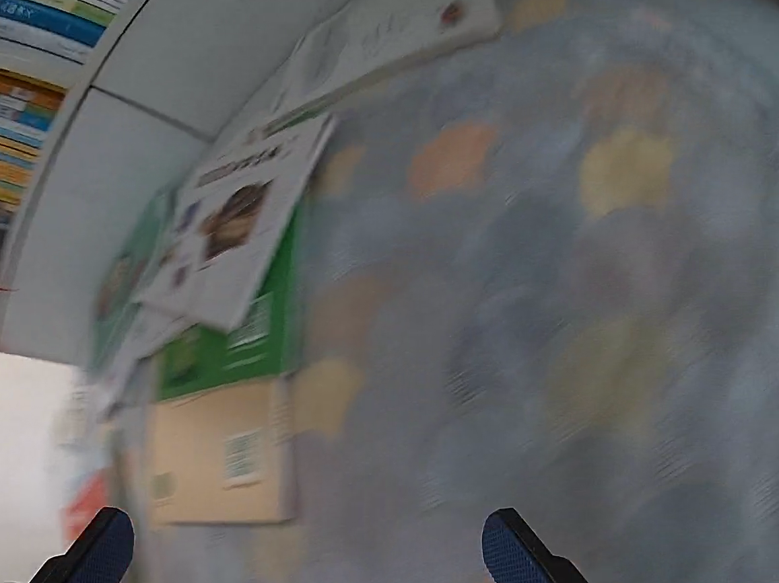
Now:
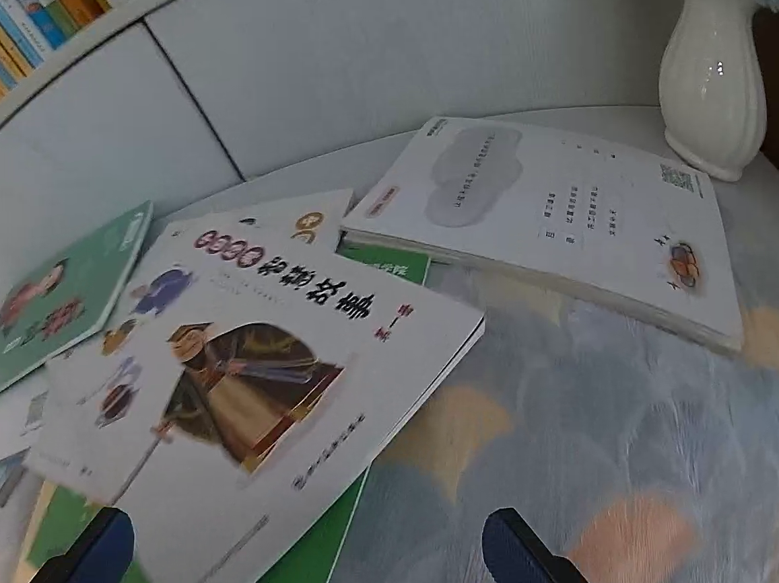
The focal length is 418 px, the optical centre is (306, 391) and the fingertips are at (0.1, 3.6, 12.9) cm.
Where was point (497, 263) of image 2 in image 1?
[341, 89]
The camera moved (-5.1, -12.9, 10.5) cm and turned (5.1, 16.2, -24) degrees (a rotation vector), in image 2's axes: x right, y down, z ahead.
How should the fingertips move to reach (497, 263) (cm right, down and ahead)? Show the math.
Match in image 1: (341, 89)
Lens distortion: too large to triangulate
Depth by eye ≈ 17.5 cm
Right of the camera ≈ 9.0 cm
Down from the camera ≈ -6.0 cm
From the fingertips = (right, down, depth) − fingertips = (9.0, -6.0, 17.5) − (0.1, 3.6, 12.9) = (8.9, -9.6, 4.6) cm
If I closed now, would that point be between the fingertips? no
